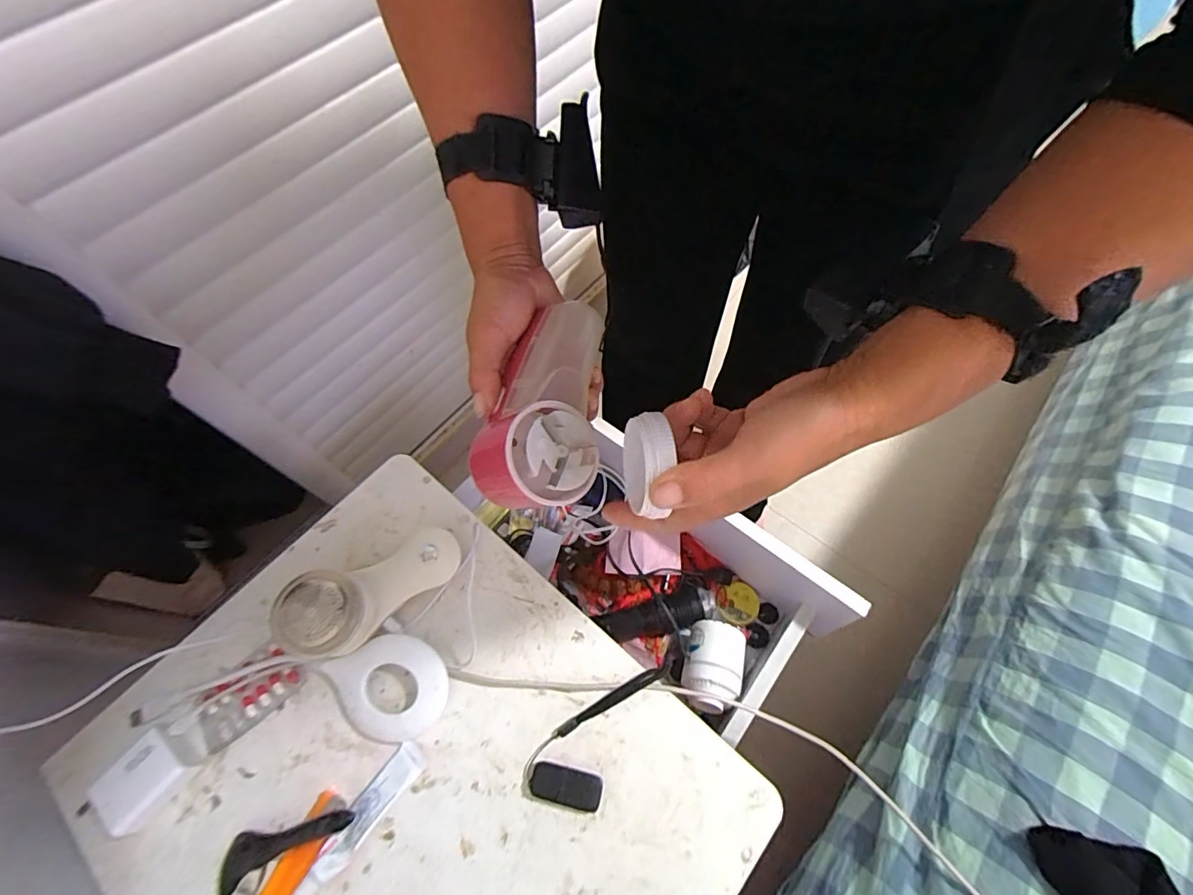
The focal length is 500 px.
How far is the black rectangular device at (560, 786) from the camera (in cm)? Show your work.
Edge pixels: (528, 775), (602, 795)
Physical span ≈ 5.9 cm
Span in pixels = √((602 − 528)² + (795 − 775)²) = 77 px
Distance from the camera = focal length × physical span / span in pixels = 500 × 5.9 / 77 = 38.3 cm
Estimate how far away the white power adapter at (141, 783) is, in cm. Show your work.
Edge pixels: (99, 821), (173, 751)
Physical span ≈ 8.0 cm
Span in pixels = √((173 − 99)² + (821 − 751)²) = 102 px
Distance from the camera = focal length × physical span / span in pixels = 500 × 8.0 / 102 = 39.2 cm
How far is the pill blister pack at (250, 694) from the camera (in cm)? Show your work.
Edge pixels: (202, 740), (298, 665)
Physical span ≈ 10.3 cm
Span in pixels = √((298 − 202)² + (740 − 665)²) = 122 px
Distance from the camera = focal length × physical span / span in pixels = 500 × 10.3 / 122 = 42.2 cm
